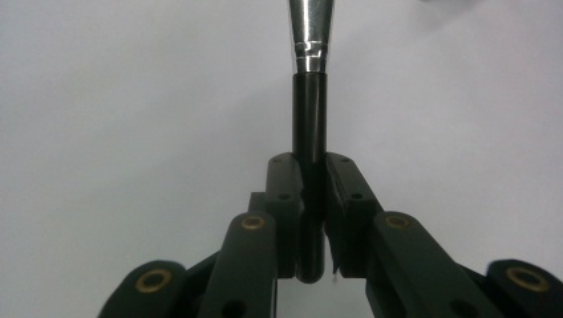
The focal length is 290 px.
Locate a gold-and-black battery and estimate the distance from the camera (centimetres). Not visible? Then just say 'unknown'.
unknown
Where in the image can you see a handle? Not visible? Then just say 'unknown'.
(x=308, y=133)
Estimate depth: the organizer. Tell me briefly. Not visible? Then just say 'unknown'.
unknown
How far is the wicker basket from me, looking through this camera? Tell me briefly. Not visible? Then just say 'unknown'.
unknown
